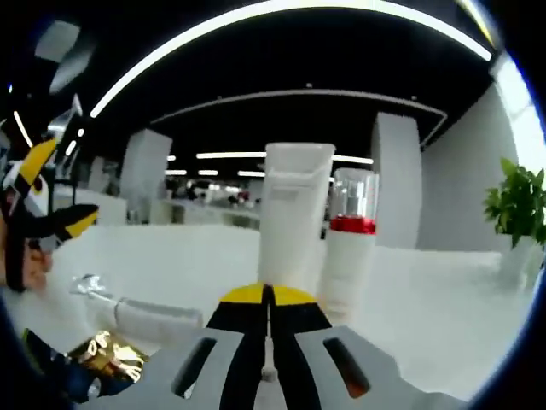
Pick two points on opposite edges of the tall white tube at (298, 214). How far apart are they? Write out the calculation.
Real span ≈ 4.8 cm
Endpoints: (261, 211), (324, 217)
Span in pixels = √((324 − 261)² + (217 − 211)²) = 63 px
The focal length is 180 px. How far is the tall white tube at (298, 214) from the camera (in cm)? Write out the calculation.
Depth = focal length × real span / span in pixels = 180 × 4.8 / 63 = 13.7 cm
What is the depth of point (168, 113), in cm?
315.9
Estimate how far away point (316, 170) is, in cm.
13.4
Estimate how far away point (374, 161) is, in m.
2.56
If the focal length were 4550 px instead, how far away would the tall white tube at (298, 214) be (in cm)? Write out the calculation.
Depth = focal length × real span / span in pixels = 4550 × 4.8 / 63 = 346.7 cm
